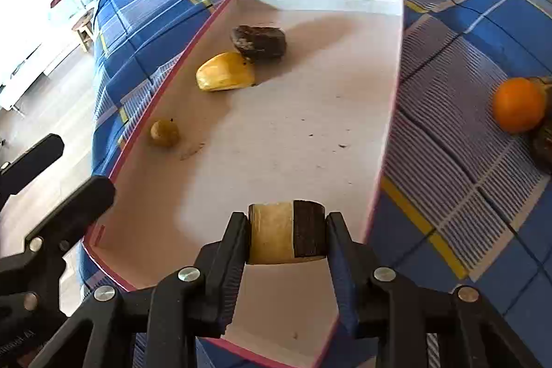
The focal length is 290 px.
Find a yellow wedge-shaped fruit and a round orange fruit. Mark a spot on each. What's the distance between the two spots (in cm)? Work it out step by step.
Yellow wedge-shaped fruit: at (225, 72), depth ≈ 22.1 cm
Round orange fruit: at (516, 104), depth ≈ 14.5 cm
Gap across the image ≈ 20.7 cm
Depth gap = 22.1 - 14.5 = 7.6 cm
Straight-line distance = √(gap across the image² + depth gap²) = √(20.7² + 7.6²) = 22.1 cm
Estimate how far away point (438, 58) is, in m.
0.209
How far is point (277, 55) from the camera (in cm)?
23.1
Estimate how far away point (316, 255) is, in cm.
10.7
